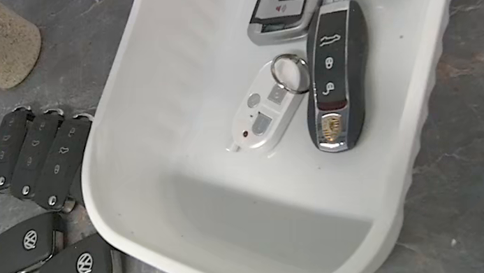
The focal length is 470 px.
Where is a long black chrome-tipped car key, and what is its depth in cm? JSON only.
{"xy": [339, 35], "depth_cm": 24.5}
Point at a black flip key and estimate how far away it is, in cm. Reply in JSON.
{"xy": [83, 271], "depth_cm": 29.0}
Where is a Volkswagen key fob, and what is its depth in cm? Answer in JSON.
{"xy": [9, 137], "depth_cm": 37.8}
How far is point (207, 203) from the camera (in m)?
0.28
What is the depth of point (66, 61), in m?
0.40
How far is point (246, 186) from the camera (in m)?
0.27
